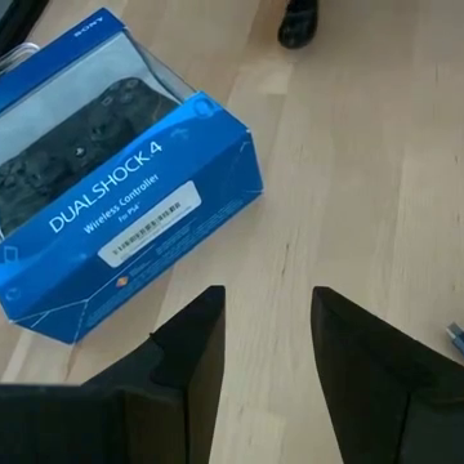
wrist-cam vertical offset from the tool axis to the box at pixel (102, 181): Up by 0.2 centimetres
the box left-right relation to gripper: Left
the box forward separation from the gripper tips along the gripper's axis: 14.6 centimetres
